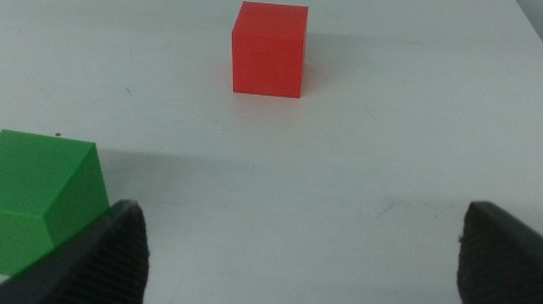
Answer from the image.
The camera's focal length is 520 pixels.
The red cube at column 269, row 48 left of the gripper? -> Yes
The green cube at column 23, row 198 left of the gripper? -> Yes
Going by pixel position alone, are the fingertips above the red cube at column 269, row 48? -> No
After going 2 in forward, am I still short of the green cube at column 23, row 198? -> Yes
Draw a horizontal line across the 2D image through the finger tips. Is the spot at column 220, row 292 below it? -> Yes
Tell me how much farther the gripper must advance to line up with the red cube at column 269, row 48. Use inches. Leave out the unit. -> 9.7
